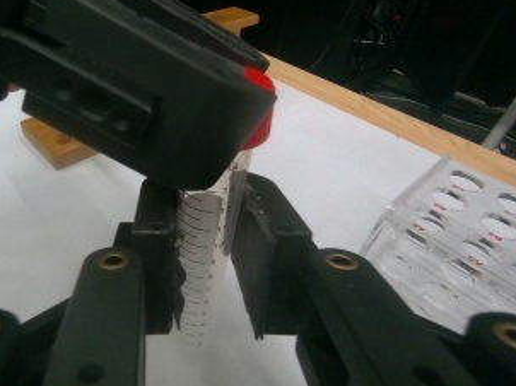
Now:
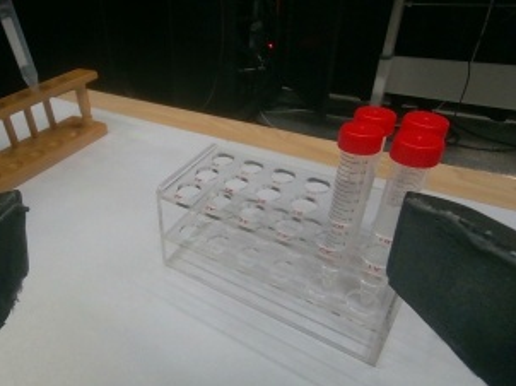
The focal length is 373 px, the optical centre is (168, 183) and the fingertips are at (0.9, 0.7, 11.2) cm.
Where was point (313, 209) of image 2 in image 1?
out of view
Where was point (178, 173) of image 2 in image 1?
[412, 190]
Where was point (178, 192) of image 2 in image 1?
[418, 220]
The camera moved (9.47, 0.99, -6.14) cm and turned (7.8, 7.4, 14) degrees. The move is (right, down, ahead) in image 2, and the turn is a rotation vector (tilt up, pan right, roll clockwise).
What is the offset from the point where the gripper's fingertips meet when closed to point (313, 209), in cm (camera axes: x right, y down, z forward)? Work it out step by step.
In image 1: out of view, so can't triangulate
Depth by eye ≈ 23.2 cm
Right of the camera = (x - centre x) · depth / focal length = (313 - 168) · 23.2 / 373 = 9.0 cm
Down from the camera = (y - centre y) · depth / focal length = (209 - 183) · 23.2 / 373 = 1.6 cm
Offset = (right, down, depth) - fingertips = (9.0, 1.6, 23.2) - (0.9, 0.7, 11.2) = (8.1, 0.9, 12.0) cm
Would the fingertips close on that exact spot? no
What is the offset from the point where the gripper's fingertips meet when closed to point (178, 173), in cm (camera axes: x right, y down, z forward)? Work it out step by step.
In image 1: (412, 190)
Lens distortion: small
With the camera's turn undone = (412, 190) rotated by (-7.8, -7.4, -14) degrees = (350, 189)
Disparity in x = 350 - 178 = 172 px
Pixels from centre = 350 - 168 = 182 px
Depth = (focal length · move right - pixels from centre · move ahead) / disparity = (373 · 9.47 - 182 · (-6.14)) / 172 = (3532.31 - (-1117.48)) / 172 = 4649.79 / 172 = 27.0 cm
Right of the camera = (x - centre x) · depth / focal length = (178 - 168) · 27.0 / 373 = 0.7 cm
Down from the camera = (y - centre y) · depth / focal length = (173 - 183) · 27.0 / 373 = -0.7 cm
Offset = (right, down, depth) - fingertips = (0.7, -0.7, 27.0) - (0.9, 0.7, 11.2) = (-0.2, -1.4, 15.8) cm
Would the fingertips close on that exact spot? no
